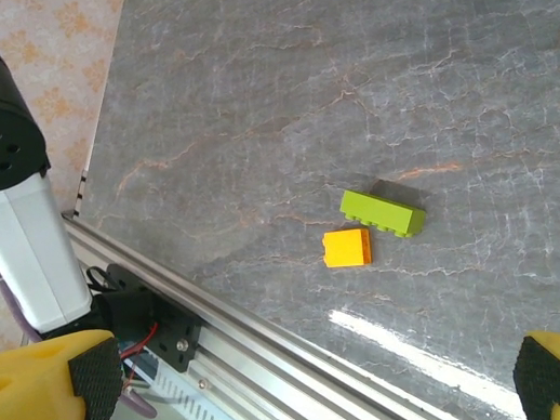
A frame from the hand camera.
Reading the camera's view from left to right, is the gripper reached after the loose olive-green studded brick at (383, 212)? no
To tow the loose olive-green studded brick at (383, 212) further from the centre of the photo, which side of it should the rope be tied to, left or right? right
